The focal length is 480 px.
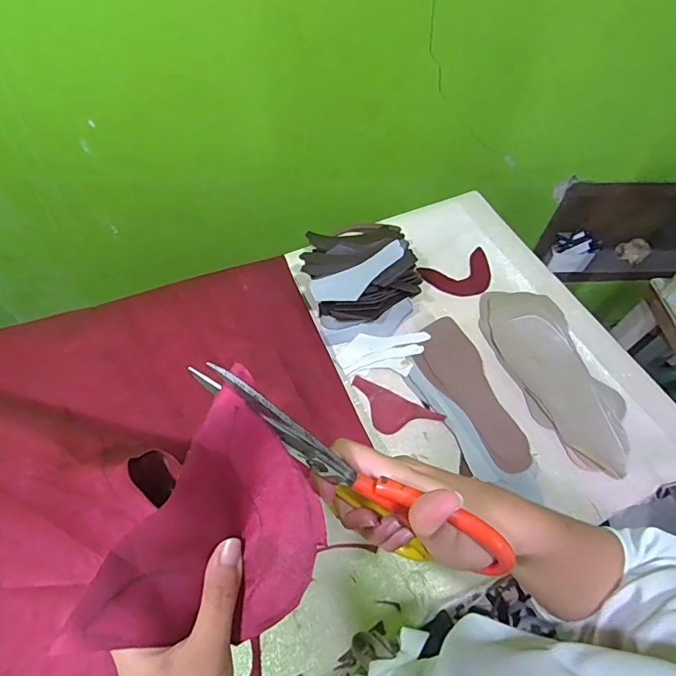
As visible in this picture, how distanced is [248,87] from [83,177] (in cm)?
45.8

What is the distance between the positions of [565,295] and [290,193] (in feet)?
2.19

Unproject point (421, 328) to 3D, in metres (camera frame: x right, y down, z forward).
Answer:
(0.138, -0.015, 0.784)

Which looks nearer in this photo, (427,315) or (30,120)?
(427,315)

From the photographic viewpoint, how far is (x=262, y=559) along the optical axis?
10.05 inches

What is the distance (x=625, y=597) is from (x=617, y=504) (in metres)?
0.35

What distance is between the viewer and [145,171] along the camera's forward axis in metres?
1.10

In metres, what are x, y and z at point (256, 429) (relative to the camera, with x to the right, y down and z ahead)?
(-0.043, 0.048, 0.253)

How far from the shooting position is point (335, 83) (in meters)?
0.94

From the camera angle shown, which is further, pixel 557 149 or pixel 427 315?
pixel 557 149

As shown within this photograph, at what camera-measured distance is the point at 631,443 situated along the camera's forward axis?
2.187ft

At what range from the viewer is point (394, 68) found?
918 millimetres

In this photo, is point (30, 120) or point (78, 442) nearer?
point (78, 442)

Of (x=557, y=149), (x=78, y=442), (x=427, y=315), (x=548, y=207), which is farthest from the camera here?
(x=548, y=207)

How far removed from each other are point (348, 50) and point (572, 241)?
0.90m

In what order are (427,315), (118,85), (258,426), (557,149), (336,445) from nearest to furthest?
(258,426) < (336,445) < (427,315) < (118,85) < (557,149)

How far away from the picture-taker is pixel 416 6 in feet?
2.71

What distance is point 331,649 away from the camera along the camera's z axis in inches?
20.85

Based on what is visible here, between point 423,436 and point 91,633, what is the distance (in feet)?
1.67

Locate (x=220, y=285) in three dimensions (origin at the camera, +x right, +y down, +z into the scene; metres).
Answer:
(-0.201, -0.090, 0.813)

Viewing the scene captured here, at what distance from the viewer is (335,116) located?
1000 mm

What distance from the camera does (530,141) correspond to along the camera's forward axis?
1093 millimetres

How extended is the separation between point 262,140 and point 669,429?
92.7 cm
